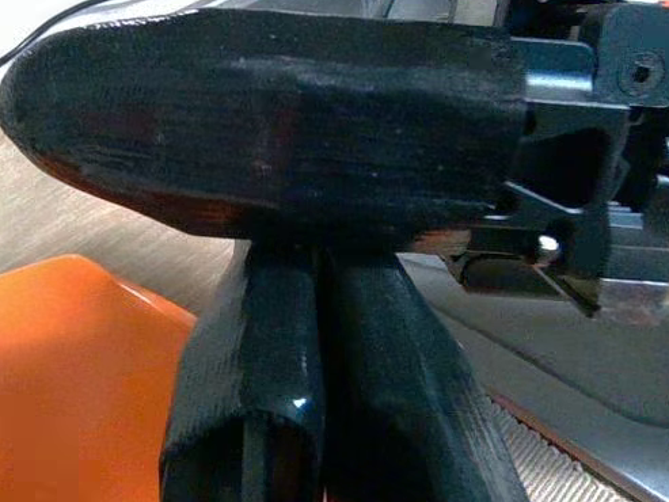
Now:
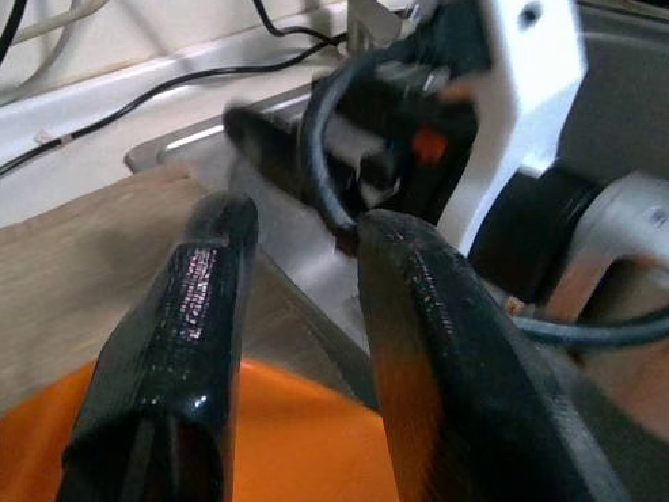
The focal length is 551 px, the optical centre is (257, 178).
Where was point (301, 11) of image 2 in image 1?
out of view
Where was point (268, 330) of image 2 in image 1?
hidden
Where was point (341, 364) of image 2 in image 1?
hidden
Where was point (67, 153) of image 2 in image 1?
out of view
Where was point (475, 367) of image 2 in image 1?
on the gripper
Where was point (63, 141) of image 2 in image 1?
out of view
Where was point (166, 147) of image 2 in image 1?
hidden
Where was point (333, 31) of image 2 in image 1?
out of view
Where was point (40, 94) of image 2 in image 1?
out of view
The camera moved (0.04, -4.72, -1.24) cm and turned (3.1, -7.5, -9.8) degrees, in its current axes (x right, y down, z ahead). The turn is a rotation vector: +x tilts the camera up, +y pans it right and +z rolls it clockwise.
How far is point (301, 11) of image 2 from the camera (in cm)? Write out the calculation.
Match in image 1: out of view, so can't triangulate
Estimated depth ≈ 56.0 cm
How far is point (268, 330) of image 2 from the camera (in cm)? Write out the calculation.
Match in image 1: hidden, so can't triangulate
Estimated depth ≈ 27.7 cm
